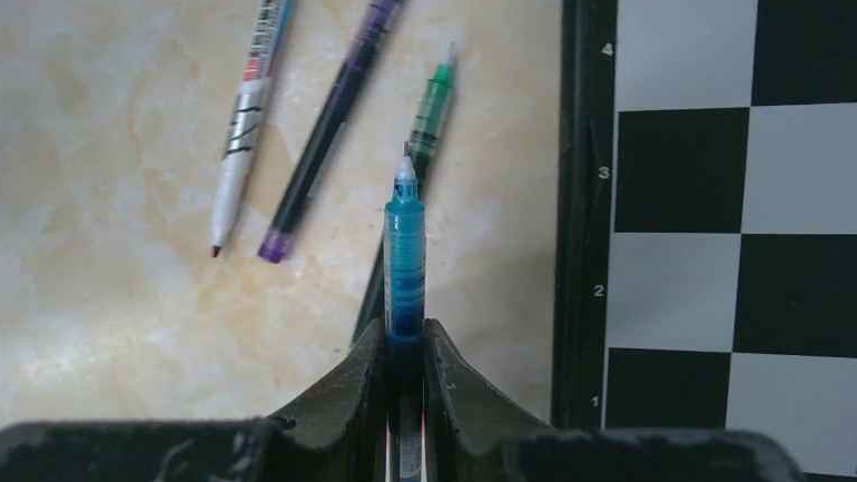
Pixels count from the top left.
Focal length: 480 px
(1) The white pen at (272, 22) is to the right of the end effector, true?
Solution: No
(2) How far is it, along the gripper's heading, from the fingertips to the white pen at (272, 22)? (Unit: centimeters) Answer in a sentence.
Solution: Along the tool axis, the white pen at (272, 22) sits beyond the tool tip by 9.2 centimeters.
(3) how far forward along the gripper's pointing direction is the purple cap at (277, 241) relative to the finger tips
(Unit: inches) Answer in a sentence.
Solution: The remaining forward travel before the fingers are even with the purple cap at (277, 241) is 1.6 inches.
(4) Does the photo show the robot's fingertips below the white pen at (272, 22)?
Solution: Yes.
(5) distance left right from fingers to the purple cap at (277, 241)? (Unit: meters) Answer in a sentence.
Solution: Compared with the fingertips, the purple cap at (277, 241) sits off to the side by 0.049 meters to the left.
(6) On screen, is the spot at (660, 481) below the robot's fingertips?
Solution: Yes.
